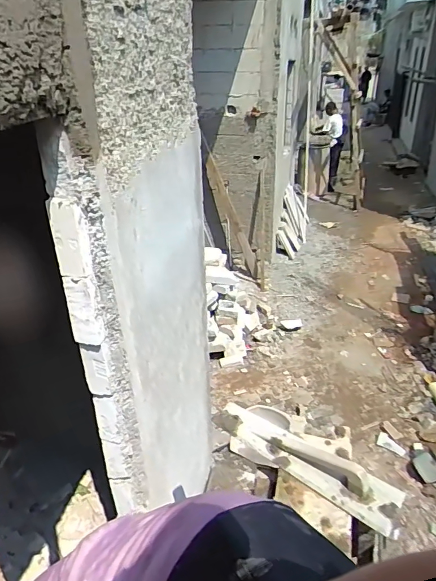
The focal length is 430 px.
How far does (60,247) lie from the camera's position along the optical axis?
107.0 cm

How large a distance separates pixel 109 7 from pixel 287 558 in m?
1.21

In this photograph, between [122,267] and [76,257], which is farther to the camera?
[122,267]

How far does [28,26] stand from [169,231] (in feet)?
2.97

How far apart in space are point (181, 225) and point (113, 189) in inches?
23.76

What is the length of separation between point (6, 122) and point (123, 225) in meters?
0.48

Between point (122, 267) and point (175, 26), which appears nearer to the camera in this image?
point (122, 267)

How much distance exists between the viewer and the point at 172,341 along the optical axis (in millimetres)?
1709

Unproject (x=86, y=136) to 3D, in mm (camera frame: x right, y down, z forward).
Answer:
(-298, -351, 979)

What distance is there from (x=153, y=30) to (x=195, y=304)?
1.08 metres

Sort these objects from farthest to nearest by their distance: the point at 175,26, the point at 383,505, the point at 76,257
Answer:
the point at 175,26
the point at 76,257
the point at 383,505

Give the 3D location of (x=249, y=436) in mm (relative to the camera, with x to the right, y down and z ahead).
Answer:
(82, 377, 1114)

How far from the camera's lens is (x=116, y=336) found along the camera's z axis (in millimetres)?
1252

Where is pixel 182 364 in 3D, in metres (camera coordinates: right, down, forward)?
(-0.159, 0.334, 1.939)

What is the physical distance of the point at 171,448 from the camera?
188.6cm

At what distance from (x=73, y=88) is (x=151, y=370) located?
0.95 meters

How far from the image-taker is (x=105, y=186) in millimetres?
1083

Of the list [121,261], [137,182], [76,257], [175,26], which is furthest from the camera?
[175,26]

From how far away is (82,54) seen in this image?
37.24 inches

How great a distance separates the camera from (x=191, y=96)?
67.13 inches

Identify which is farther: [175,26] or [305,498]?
[175,26]

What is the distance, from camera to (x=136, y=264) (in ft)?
4.21

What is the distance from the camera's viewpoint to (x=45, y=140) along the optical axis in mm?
965
